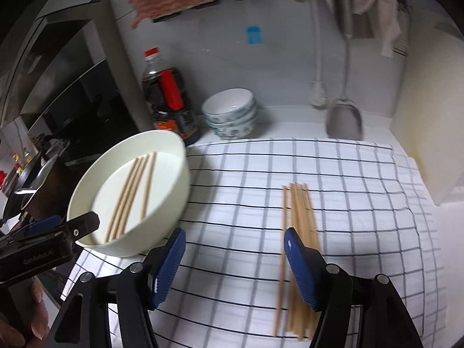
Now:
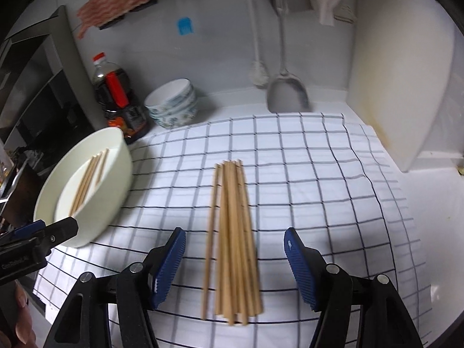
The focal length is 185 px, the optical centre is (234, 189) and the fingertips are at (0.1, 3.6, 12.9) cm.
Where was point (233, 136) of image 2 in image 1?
[296, 158]
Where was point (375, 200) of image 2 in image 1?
[414, 232]
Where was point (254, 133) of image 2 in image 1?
[316, 157]
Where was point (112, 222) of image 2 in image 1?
[168, 235]
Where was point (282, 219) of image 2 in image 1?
[345, 245]
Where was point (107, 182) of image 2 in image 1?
[172, 193]
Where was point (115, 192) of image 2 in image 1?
[176, 204]
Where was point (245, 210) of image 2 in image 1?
[314, 235]
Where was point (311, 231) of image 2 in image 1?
[367, 257]
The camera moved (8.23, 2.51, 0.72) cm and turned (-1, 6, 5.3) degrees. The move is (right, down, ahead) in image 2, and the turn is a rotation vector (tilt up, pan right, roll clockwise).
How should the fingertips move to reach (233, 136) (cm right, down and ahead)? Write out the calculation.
Match in image 1: (296, 158)
Lens distortion: too large to triangulate
Depth ≈ 34.9 cm
Right of the camera ≈ -0.3 cm
Down from the camera ≈ -10.1 cm
From the fingertips = (right, down, depth) - fingertips = (-0.3, -10.1, 34.9) - (0.1, 3.6, 12.9) = (-0.4, -13.7, 22.0) cm
Between the fingers? no
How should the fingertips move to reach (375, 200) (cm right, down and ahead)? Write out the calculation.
Match in image 1: (414, 232)
Lens distortion: too large to triangulate
Depth ≈ 22.1 cm
Right of the camera ≈ 21.3 cm
Down from the camera ≈ 1.8 cm
From the fingertips = (right, down, depth) - fingertips = (21.3, 1.8, 22.1) - (0.1, 3.6, 12.9) = (21.2, -1.8, 9.2) cm
Between the fingers? no
